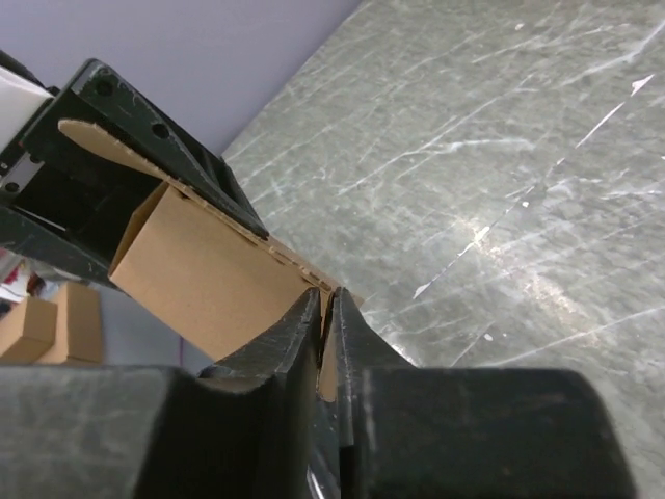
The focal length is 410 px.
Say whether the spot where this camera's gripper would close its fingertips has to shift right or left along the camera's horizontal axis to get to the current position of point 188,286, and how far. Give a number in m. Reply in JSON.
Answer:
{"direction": "left", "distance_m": 0.068}

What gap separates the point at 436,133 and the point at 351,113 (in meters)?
0.16

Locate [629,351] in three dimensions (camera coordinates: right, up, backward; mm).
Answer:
(232, -84, -324)

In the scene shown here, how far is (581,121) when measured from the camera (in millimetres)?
422

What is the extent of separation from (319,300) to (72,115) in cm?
16.5

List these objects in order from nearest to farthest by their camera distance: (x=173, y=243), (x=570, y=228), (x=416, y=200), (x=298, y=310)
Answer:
(x=298, y=310) → (x=173, y=243) → (x=570, y=228) → (x=416, y=200)

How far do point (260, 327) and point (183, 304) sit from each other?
0.131 ft

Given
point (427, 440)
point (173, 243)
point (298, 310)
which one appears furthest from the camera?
point (173, 243)

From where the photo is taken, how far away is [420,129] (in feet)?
1.76

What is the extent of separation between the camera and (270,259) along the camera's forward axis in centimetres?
19.2

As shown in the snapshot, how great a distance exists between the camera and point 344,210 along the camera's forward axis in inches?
21.73

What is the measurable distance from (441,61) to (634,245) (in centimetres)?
35.3

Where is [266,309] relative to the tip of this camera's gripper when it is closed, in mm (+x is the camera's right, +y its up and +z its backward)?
(-29, -10, -41)

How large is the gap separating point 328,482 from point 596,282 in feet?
1.05

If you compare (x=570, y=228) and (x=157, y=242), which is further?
(x=570, y=228)

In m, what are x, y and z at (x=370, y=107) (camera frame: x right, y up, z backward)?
(0.045, 0.208, -0.606)

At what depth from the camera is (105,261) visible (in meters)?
0.22

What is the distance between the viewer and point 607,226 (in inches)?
14.52

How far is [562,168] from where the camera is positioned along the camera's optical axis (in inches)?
16.23

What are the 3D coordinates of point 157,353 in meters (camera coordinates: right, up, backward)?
(-0.289, -0.168, -0.641)

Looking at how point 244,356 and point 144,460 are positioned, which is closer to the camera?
point 144,460

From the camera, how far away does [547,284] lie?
377 millimetres

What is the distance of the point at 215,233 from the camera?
19.6 centimetres

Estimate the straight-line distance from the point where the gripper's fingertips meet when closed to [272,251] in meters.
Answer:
0.05

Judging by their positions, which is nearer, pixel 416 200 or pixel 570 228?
pixel 570 228

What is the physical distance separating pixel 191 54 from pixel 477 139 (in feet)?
1.65

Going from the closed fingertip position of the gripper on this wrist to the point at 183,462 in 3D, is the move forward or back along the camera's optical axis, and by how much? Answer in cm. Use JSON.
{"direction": "back", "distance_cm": 10.8}
